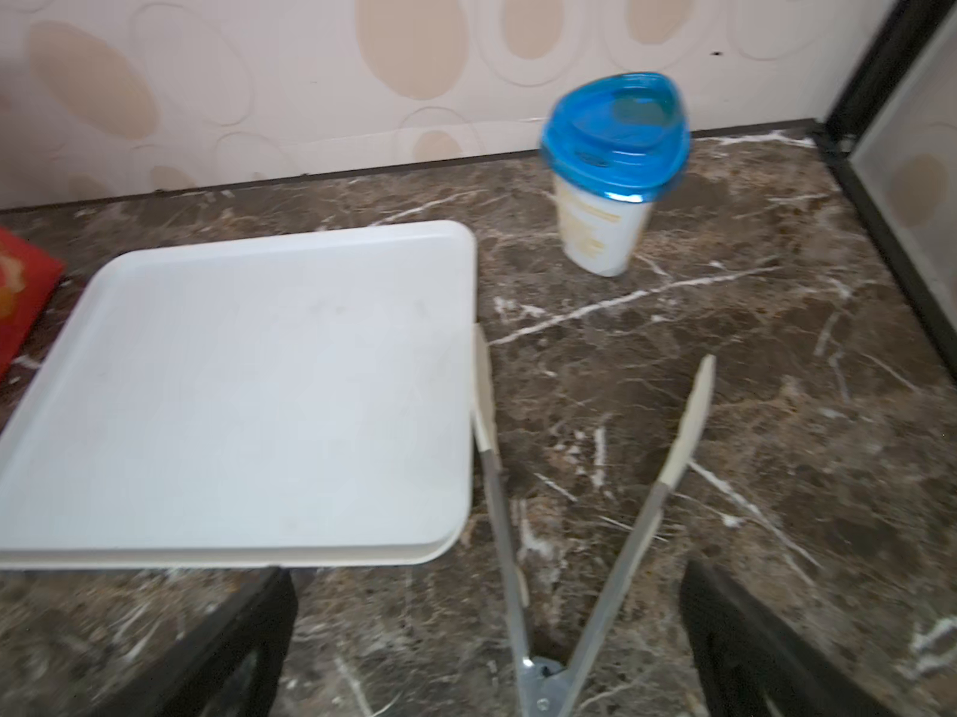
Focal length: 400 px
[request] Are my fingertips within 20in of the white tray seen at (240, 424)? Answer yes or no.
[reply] Yes.
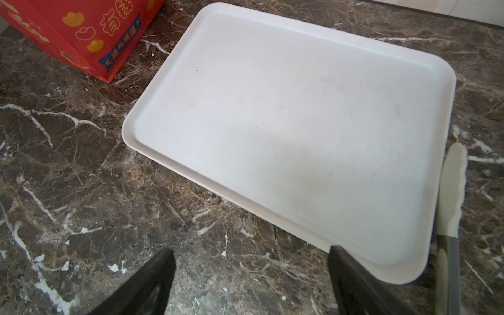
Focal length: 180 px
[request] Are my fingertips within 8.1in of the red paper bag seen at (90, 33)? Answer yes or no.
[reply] No.
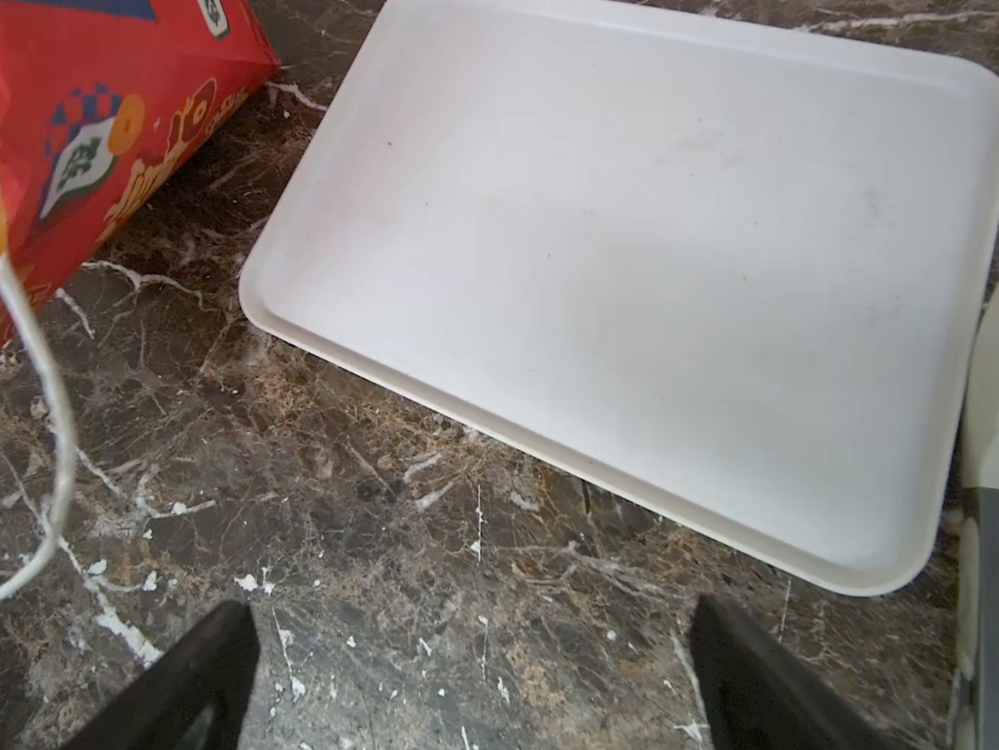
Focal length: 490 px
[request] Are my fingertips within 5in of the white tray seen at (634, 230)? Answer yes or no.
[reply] No.
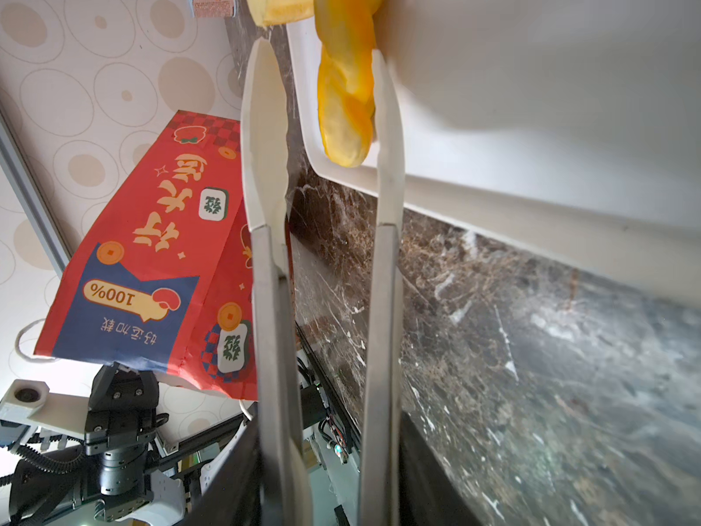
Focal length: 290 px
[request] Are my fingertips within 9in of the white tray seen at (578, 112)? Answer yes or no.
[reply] Yes.
